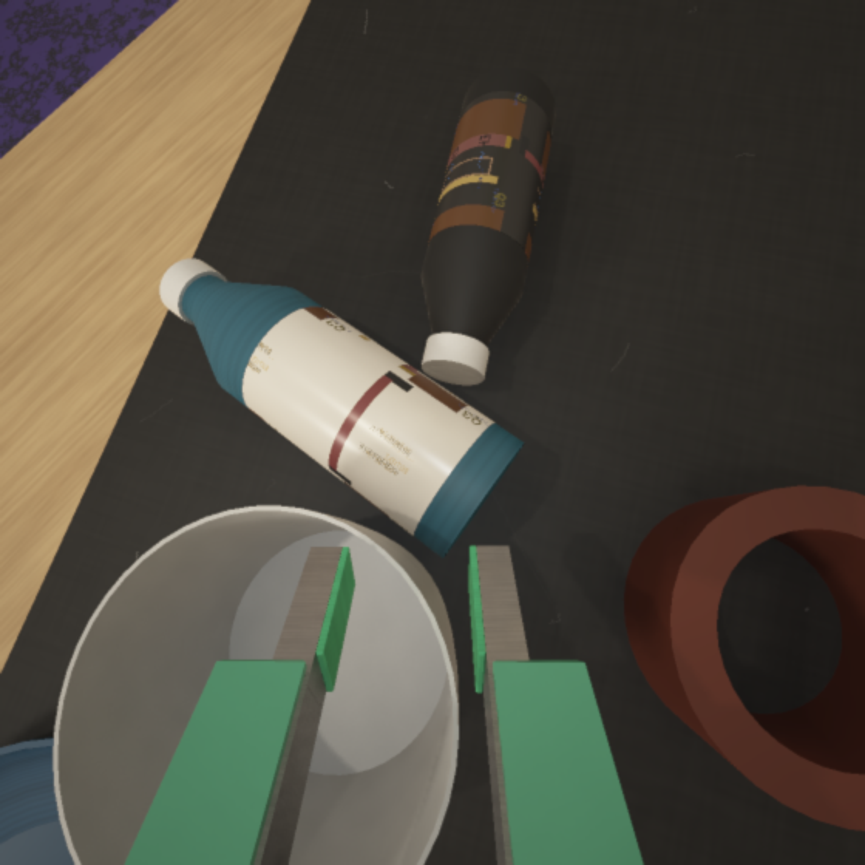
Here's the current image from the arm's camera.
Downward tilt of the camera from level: 76 degrees
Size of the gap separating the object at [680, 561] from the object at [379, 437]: 7.0 cm
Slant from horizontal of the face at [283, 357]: 6 degrees
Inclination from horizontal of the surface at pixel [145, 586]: 88 degrees
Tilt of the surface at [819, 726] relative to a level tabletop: 90 degrees
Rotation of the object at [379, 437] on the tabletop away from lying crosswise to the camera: 37 degrees
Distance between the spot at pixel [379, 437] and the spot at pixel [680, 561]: 11.9 cm
